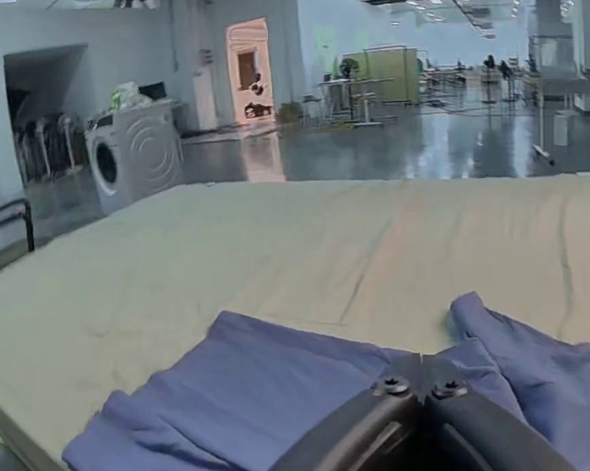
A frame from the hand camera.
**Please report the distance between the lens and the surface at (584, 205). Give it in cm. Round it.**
Around 74 centimetres.

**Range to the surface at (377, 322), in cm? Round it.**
Around 55 centimetres.

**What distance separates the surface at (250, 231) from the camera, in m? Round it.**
Around 1.00 metres.

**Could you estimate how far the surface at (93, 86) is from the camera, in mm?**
Around 6460 millimetres.

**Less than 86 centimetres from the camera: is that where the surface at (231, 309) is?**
Yes.

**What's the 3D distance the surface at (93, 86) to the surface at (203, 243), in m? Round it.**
Around 7.12 metres.

